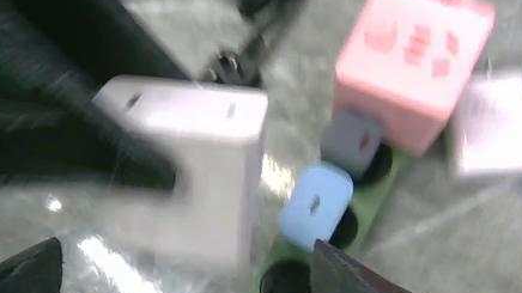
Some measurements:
Operator: A crop window is centered on the cube @ (419,37). To re-center it on the white power strip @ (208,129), which way should it slide, left or right?
Robot: left
Operator: If the lens is focused on the white power strip, should I tell the photographer to turn the focus farther or nearer to sharpen the cube @ (419,37)?
Robot: farther
Operator: With col = 1 - int(2 * x / width), which index would the cube @ (419,37) get, column 0 or column 1?
Robot: column 0
